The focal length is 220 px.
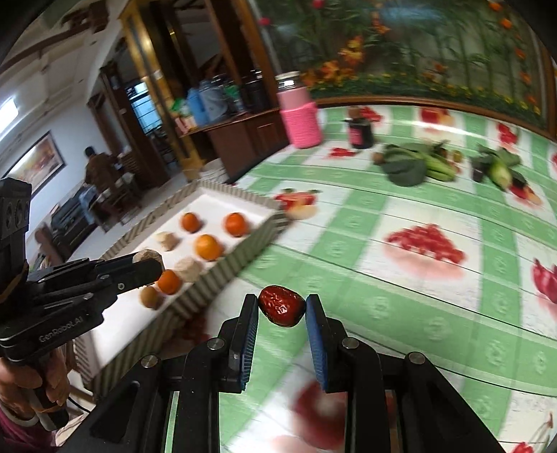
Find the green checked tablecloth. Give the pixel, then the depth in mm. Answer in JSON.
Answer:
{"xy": [384, 278], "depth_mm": 191}

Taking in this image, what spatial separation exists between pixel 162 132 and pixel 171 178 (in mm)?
1116

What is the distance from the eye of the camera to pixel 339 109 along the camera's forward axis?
1.805ft

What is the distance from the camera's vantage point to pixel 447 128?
0.37 m

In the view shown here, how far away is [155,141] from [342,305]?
14.986ft

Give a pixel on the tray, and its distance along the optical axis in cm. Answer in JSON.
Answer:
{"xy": [218, 202], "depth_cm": 37.9}

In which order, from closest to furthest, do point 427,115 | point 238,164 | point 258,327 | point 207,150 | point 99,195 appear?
point 258,327
point 427,115
point 238,164
point 207,150
point 99,195

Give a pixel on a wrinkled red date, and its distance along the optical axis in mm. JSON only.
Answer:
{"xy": [281, 305], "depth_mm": 109}

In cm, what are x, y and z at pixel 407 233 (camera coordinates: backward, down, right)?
(-22.3, 0.5, 14.8)

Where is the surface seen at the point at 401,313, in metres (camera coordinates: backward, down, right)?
(-0.158, 0.072, 0.106)

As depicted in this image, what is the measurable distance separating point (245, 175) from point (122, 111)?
3593 mm

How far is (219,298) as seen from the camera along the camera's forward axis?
0.23 meters

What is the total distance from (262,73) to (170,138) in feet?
4.37

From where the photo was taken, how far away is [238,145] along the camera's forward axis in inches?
60.28

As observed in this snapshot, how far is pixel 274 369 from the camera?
0.495ft

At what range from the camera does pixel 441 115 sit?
1.209 ft

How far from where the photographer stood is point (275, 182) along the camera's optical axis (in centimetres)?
40.5

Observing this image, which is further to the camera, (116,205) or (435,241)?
(116,205)

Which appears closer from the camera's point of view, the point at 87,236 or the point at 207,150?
the point at 207,150

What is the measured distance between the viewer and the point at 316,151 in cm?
47.5
